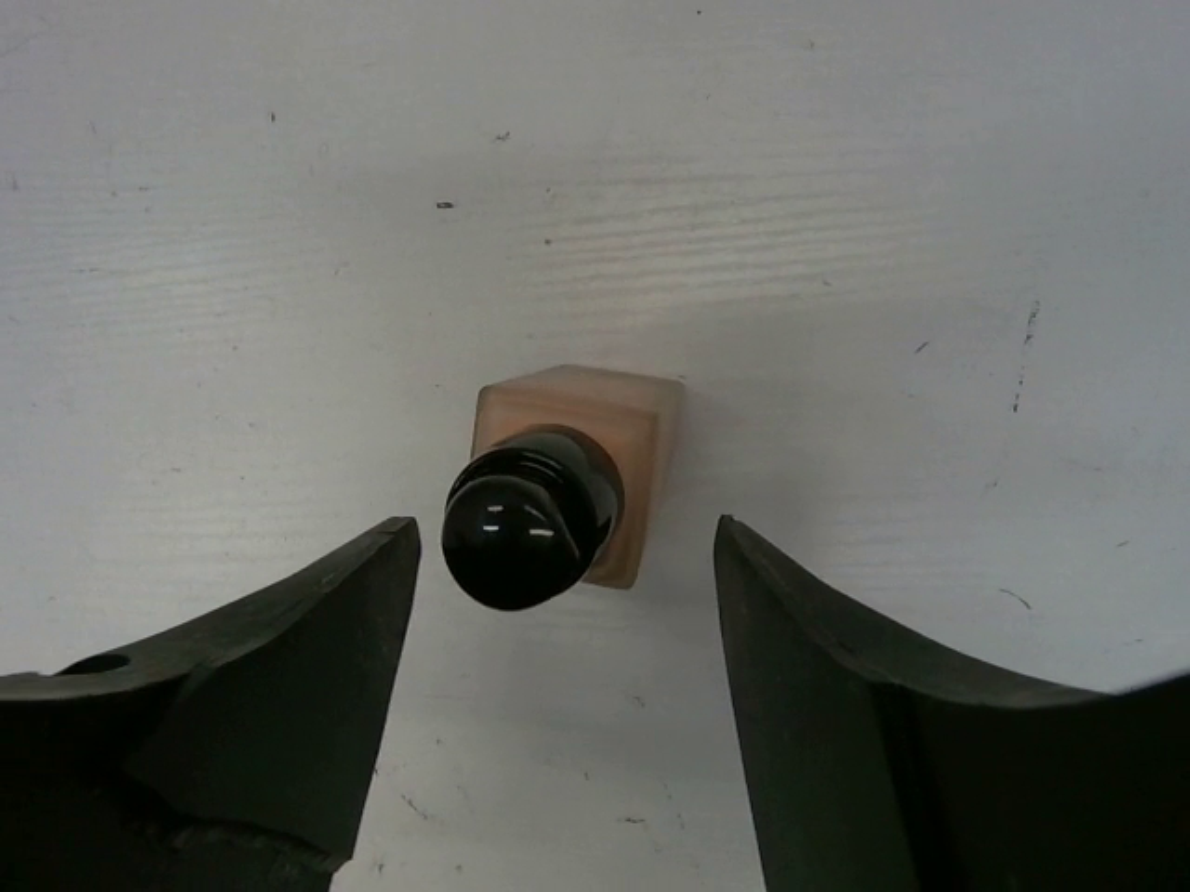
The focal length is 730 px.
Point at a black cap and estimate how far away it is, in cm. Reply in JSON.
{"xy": [530, 506], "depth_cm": 9.4}
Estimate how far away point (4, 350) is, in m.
0.211
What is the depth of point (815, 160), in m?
0.165
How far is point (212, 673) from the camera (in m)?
0.073
